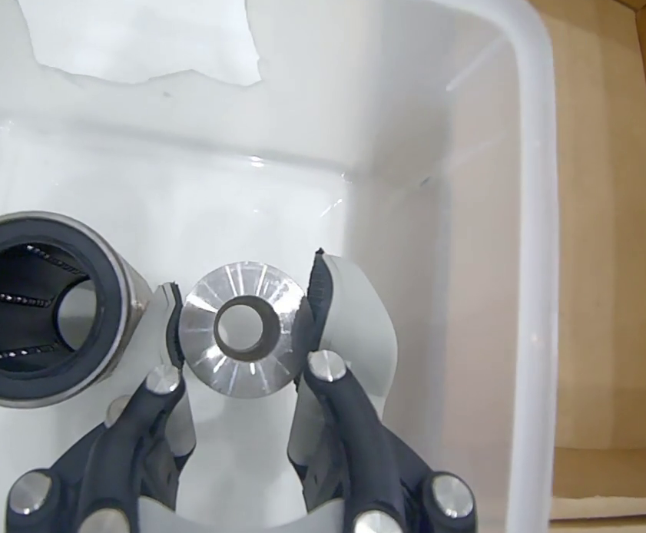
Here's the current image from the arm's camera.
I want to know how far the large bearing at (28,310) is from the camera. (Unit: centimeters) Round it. 11 centimeters
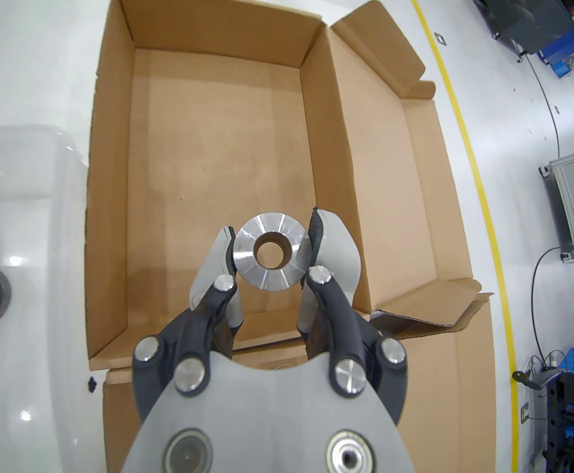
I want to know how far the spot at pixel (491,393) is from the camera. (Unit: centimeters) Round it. 28 centimeters
